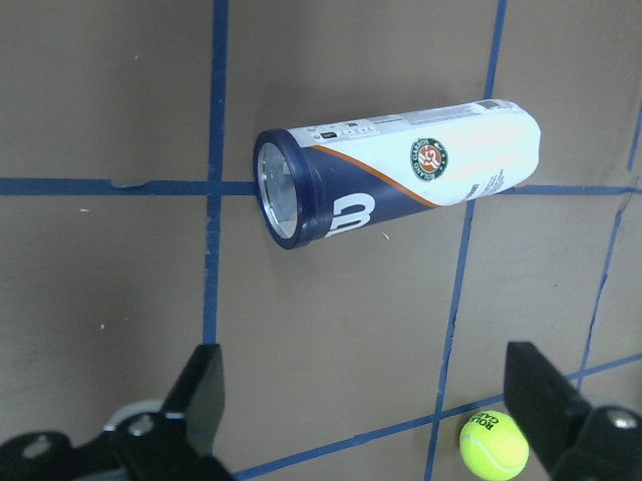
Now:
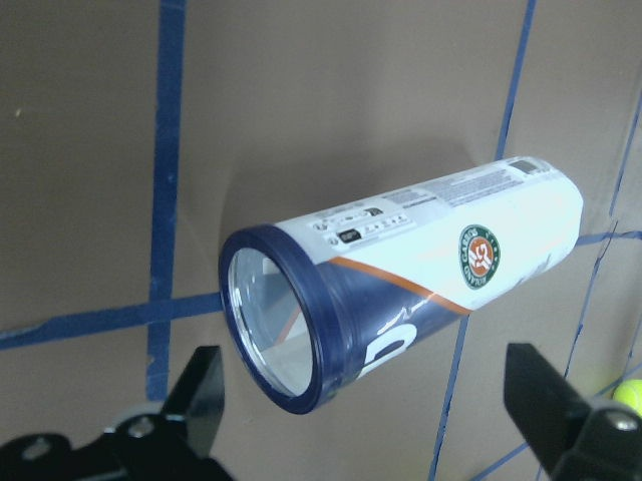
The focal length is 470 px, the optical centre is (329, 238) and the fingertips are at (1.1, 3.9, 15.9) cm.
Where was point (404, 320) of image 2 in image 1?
[363, 190]
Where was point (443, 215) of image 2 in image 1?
[403, 129]
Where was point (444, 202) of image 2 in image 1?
[407, 122]
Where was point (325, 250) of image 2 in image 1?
[310, 140]
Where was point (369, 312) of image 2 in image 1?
[336, 180]
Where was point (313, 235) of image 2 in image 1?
[304, 133]
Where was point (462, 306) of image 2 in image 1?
[416, 193]
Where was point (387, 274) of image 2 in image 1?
[351, 158]
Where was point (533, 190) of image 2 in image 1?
[487, 120]
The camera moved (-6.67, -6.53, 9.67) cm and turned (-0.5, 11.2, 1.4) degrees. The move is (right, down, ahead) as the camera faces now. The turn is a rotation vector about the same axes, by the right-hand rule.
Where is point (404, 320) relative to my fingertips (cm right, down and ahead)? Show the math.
In image 1: (363, 190)
Lens distortion: small
Corrected for the turn = (363, 190) rotated by (0.5, -11.2, -1.4) degrees = (270, 186)
Shift in x = 270 - 404 = -134 px
Pixels from centre = 270 - 329 = -59 px
Depth = (focal length * move right - pixels from centre * move ahead) / shift = (470 * (-6.67) - (-59) * 9.67) / (-134) = (-3134.9 - (-570.53)) / (-134) = -2564.37 / (-134) = 19.1 cm
Right of the camera = (x - centre x) * depth / focal length = (404 - 329) * 19.1 / 470 = 3.0 cm
Down from the camera = (y - centre y) * depth / focal length = (320 - 238) * 19.1 / 470 = 3.3 cm
From the fingertips = (right, down, depth) - fingertips = (3.0, 3.3, 19.1) - (1.1, 3.9, 15.9) = (1.9, -0.6, 3.2) cm
Between the fingers? no
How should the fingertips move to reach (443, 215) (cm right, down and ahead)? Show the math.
In image 1: (403, 129)
Lens distortion: small
Corrected for the turn = (403, 129) rotated by (0.5, -11.2, -1.4) degrees = (308, 125)
Shift in x = 308 - 443 = -135 px
Pixels from centre = 308 - 329 = -21 px
Depth = (focal length * move right - pixels from centre * move ahead) / shift = (470 * (-6.67) - (-21) * 9.67) / (-135) = (-3134.9 - (-203.07)) / (-135) = -2931.83 / (-135) = 21.7 cm
Right of the camera = (x - centre x) * depth / focal length = (443 - 329) * 21.7 / 470 = 5.3 cm
Down from the camera = (y - centre y) * depth / focal length = (215 - 238) * 21.7 / 470 = -1.1 cm
From the fingertips = (right, down, depth) - fingertips = (5.3, -1.1, 21.7) - (1.1, 3.9, 15.9) = (4.2, -5.0, 5.8) cm
Between the fingers? no
